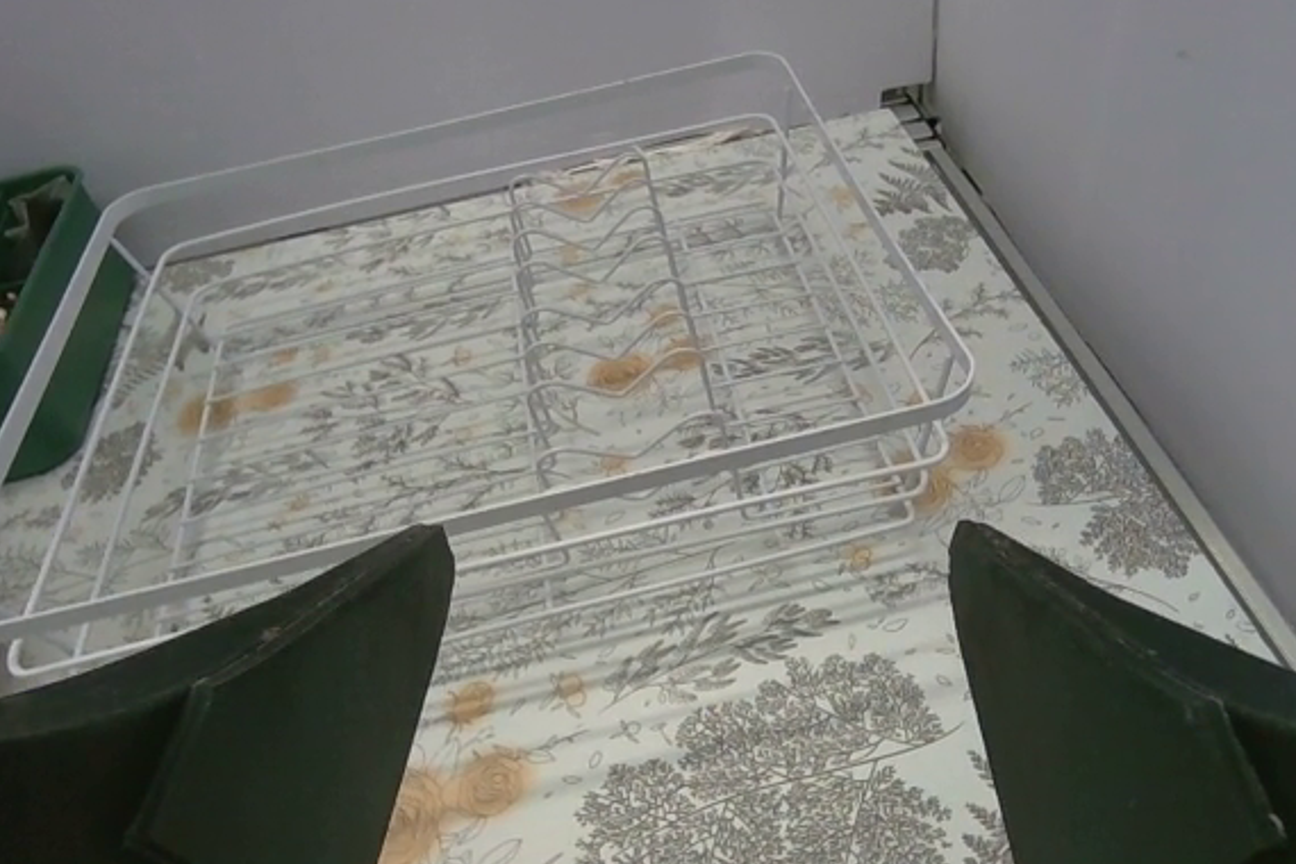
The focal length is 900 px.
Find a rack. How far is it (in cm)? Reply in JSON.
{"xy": [637, 342], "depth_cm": 54.5}
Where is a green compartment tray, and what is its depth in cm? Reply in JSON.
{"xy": [60, 421], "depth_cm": 52.6}
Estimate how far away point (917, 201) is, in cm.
60.8
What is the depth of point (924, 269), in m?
0.558
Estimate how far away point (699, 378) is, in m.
0.517
